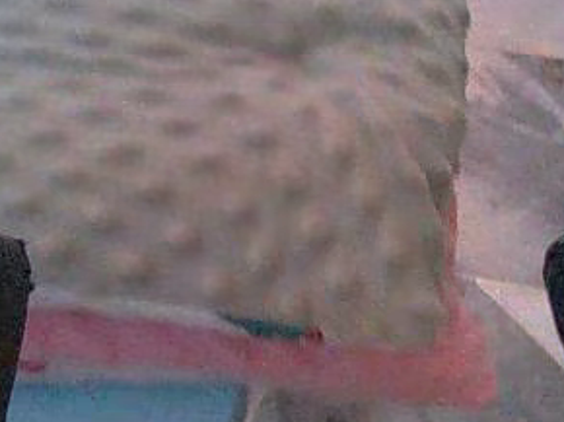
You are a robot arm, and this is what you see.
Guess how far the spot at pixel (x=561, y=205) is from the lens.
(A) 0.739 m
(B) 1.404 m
(A)

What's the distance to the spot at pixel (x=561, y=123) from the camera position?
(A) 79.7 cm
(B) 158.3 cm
(A)

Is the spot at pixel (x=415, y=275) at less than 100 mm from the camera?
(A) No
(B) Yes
(A)

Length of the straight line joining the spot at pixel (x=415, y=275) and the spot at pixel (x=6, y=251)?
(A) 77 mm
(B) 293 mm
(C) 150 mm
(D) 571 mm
(C)

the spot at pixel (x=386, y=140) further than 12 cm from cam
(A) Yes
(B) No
(A)

